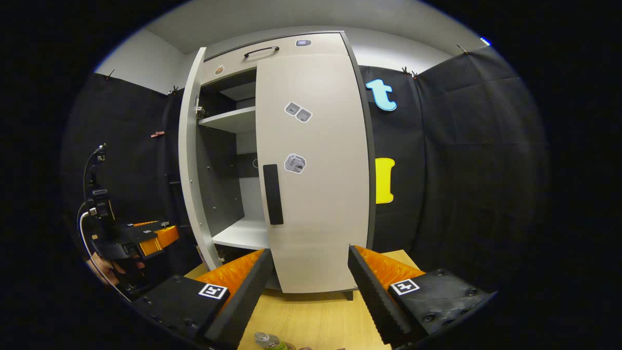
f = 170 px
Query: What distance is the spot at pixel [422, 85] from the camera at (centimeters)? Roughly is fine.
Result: 88
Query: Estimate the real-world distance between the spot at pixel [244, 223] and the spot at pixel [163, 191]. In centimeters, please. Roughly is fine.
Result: 54
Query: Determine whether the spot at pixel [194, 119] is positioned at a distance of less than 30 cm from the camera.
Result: no
